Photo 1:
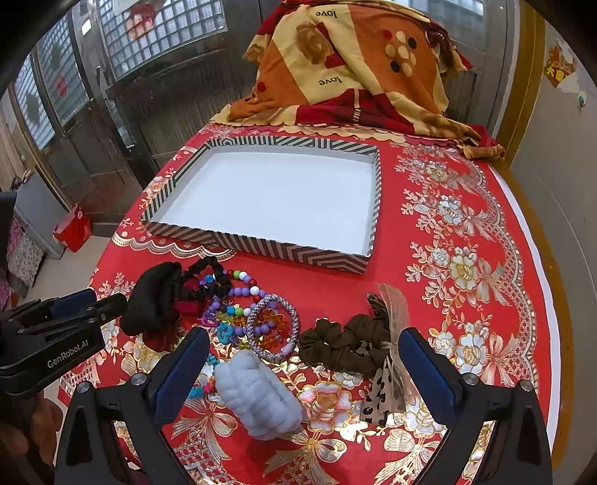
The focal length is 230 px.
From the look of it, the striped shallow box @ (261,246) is 10 inches from the camera.
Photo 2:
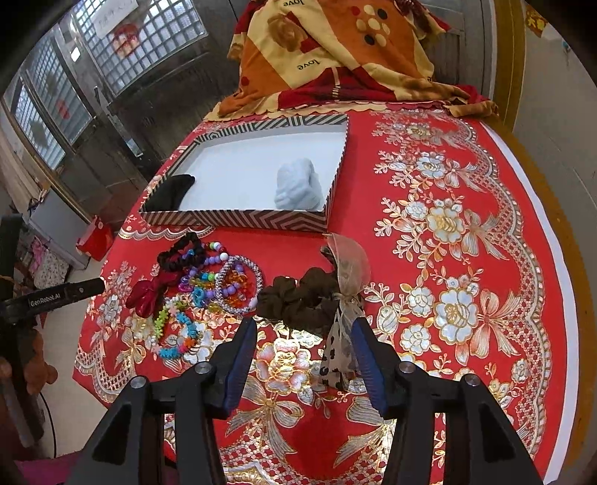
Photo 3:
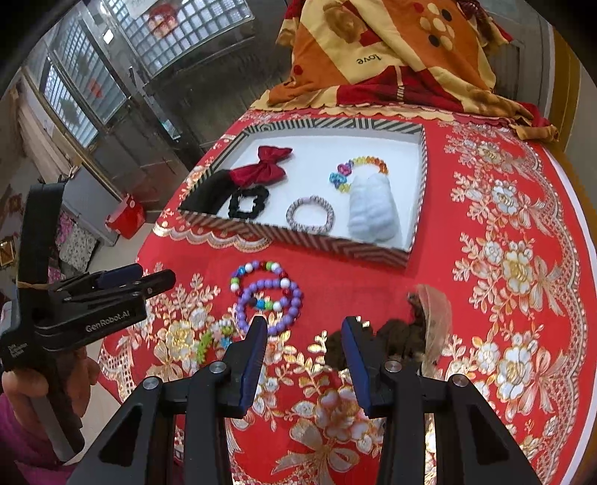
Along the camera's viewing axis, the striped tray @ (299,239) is 9 inches out.
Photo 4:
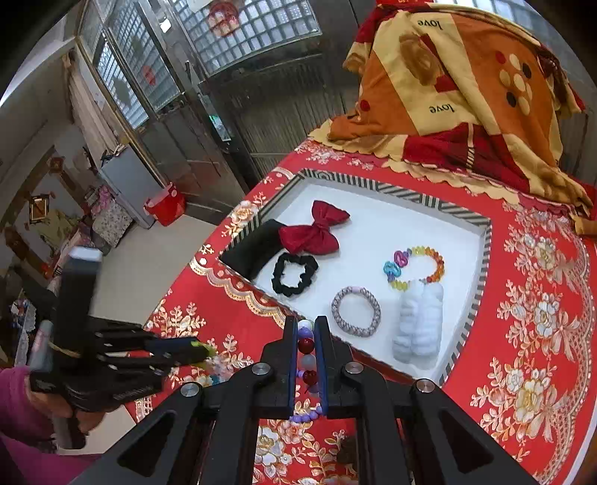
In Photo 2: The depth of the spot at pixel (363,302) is 8 inches.
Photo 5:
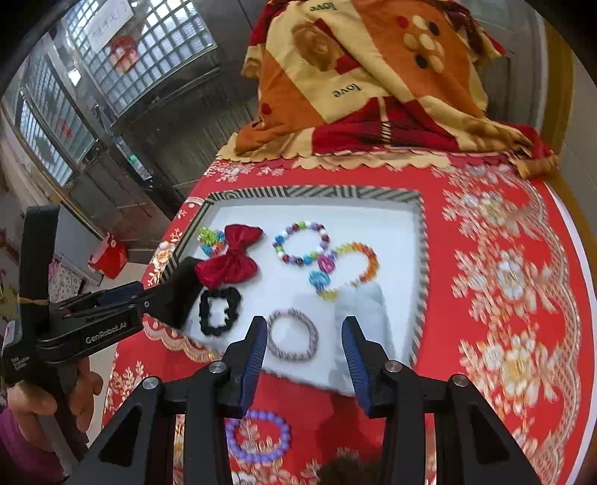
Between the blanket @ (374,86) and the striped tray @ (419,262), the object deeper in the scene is the blanket.
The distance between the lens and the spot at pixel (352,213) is 12 inches.
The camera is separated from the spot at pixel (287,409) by 8 inches.
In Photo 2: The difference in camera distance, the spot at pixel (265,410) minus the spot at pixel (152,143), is -29 inches.
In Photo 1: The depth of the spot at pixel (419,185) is 13 inches.
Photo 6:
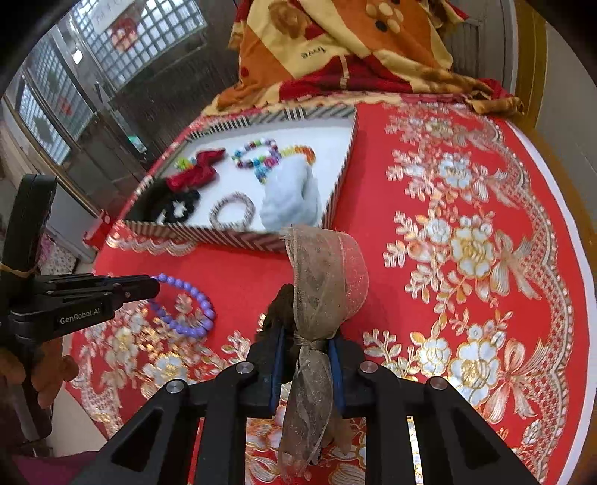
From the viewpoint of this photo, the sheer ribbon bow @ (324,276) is 4 inches away.
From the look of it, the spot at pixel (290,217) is 8 inches from the camera.
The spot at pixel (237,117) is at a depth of 17 inches.
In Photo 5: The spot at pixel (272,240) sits 12 inches from the camera.
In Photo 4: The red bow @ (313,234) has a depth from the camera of 12 inches.
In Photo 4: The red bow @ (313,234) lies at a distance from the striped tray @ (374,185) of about 5 inches.
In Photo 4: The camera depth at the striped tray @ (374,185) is 13 inches.
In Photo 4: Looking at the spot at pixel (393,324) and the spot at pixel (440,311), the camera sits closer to the spot at pixel (440,311).
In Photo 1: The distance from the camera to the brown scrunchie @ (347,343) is 8 inches.
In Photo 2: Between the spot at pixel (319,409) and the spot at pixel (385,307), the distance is 4 inches.
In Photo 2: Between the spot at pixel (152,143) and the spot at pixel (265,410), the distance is 52 inches.
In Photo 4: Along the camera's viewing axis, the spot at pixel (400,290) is 10 inches out.
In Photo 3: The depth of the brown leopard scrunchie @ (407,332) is 6 inches.
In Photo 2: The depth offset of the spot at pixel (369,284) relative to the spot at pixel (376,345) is 5 inches.
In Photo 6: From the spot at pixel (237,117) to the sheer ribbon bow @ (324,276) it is 19 inches.
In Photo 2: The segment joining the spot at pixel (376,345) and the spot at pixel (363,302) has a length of 4 inches.
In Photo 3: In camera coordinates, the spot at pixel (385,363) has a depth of 3 inches.
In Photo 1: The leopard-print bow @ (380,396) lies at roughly 6 inches from the camera.
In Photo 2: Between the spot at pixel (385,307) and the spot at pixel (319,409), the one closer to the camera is the spot at pixel (319,409).
